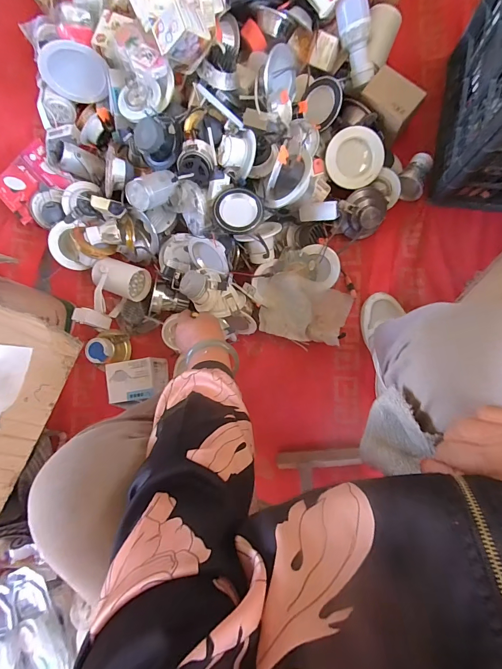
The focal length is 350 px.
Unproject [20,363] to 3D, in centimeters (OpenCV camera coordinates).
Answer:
(-31.8, 4.0, 47.9)

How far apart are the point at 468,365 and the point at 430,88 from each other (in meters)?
0.755

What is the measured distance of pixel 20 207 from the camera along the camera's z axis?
780 mm

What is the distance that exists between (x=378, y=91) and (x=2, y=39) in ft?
3.160

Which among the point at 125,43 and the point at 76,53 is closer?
the point at 125,43

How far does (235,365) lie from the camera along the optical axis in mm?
501

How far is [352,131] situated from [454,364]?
56.4 cm

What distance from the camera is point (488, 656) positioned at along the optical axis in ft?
0.488

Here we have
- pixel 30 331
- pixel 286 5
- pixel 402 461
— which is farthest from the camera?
pixel 286 5

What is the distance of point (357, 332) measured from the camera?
29.44 inches

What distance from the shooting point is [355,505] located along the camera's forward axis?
0.725ft

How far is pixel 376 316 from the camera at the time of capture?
711 millimetres

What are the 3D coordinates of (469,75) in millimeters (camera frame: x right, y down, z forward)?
(429, -508, 681)

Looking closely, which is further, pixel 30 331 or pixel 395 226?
pixel 395 226

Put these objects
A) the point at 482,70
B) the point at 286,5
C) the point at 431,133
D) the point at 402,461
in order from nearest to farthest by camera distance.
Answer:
the point at 402,461, the point at 482,70, the point at 286,5, the point at 431,133

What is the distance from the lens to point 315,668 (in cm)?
14.6

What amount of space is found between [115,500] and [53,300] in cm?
57.0

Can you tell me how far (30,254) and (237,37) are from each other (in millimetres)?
678

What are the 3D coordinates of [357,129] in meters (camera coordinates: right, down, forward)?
(0.206, -0.396, 0.672)

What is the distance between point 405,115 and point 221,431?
2.268 feet

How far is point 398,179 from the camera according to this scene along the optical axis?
703 millimetres

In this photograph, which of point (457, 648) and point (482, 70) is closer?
point (457, 648)

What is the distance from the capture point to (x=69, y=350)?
51.6cm
